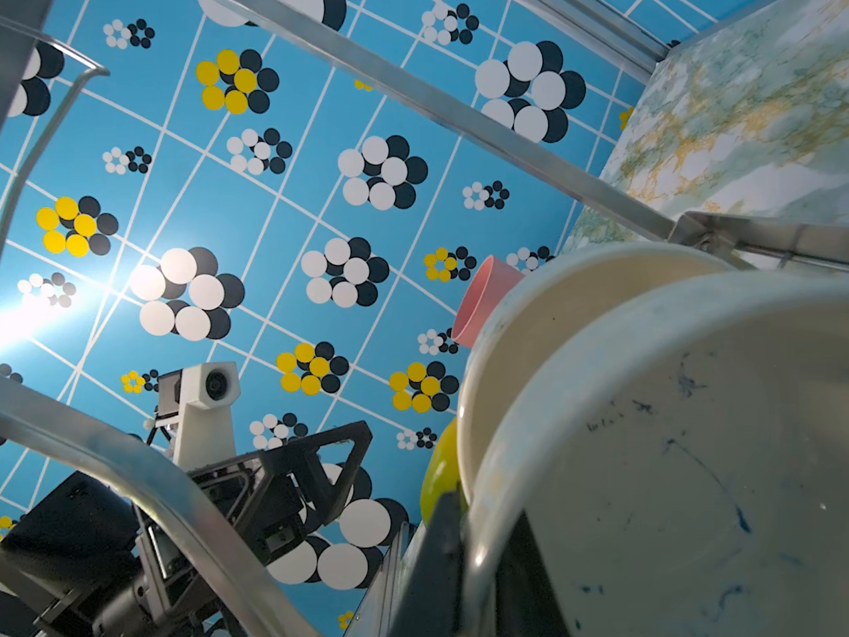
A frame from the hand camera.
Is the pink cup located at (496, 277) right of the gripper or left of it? Right.
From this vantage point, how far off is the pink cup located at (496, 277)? 0.369 metres.
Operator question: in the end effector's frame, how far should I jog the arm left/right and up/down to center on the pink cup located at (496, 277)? Right 0.028 metres and down 0.087 metres.
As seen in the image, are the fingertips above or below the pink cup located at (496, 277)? Below.
